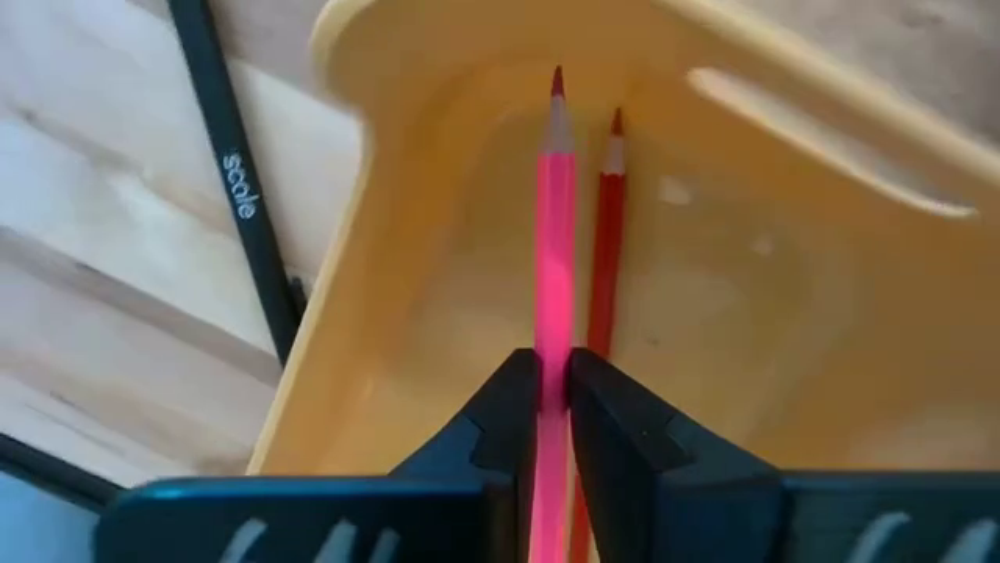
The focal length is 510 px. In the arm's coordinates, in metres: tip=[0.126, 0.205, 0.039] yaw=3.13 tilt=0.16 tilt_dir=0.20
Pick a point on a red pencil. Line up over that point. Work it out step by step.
Red pencil: pixel (605, 235)
Spot straight below the gripper: (570, 281)
Offset right in the image ≈ 0.009 m
Offset up in the image ≈ 0.015 m
Image right, in the arm's axes = (cos(yaw), sin(yaw)) = (cos(3.13), sin(3.13)) = (-1.000, 0.012)
Image up, in the arm's axes = (-sin(yaw), cos(yaw)) = (-0.012, -1.000)
Move = offset right × image right + offset up × image up = 0.009 × (-1.000, 0.012) + 0.015 × (-0.012, -1.000) = (-0.009, -0.015) m
Target = tip + move = (0.126, 0.205) + (-0.009, -0.015) = (0.117, 0.190) m
Length of the move = √((-0.009)² + (-0.015)²) = 0.017 m
Already lined up (within 0.02 m)? 0.017 < 0.02, so yes
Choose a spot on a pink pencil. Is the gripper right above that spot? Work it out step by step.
Pink pencil: pixel (555, 235)
Spot straight below the gripper: (570, 281)
Offset right in the image ≈ -0.001 m
Offset up in the image ≈ 0.032 m
Image right, in the arm's axes = (cos(yaw), sin(yaw)) = (cos(3.13), sin(3.13)) = (-1.000, 0.012)
Image up, in the arm's axes = (-sin(yaw), cos(yaw)) = (-0.012, -1.000)
Move = offset right × image right + offset up × image up = -0.001 × (-1.000, 0.012) + 0.032 × (-0.012, -1.000) = (0.001, -0.032) m
Target = tip + move = (0.126, 0.205) + (0.001, -0.032) = (0.127, 0.173) m
Length of the move = √(0.001² + (-0.032)²) = 0.032 m
Lined up (within 0.02 m)? 0.032 ≥ 0.02, so no
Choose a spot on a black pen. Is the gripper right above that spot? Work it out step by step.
Black pen: pixel (236, 174)
Spot straight below the gripper: (570, 281)
Offset right in the image ≈ -0.098 m
Offset up in the image ≈ 0.032 m
Image right, in the arm's axes = (cos(yaw), sin(yaw)) = (cos(3.13), sin(3.13)) = (-1.000, 0.012)
Image up, in the arm's axes = (-sin(yaw), cos(yaw)) = (-0.012, -1.000)
Move = offset right × image right + offset up × image up = -0.098 × (-1.000, 0.012) + 0.032 × (-0.012, -1.000) = (0.098, -0.033) m
Target = tip + move = (0.126, 0.205) + (0.098, -0.033) = (0.224, 0.172) m
Length of the move = √(0.098² + (-0.033)²) = 0.103 m
Lined up (within 0.02 m)? 0.103 ≥ 0.02, so no
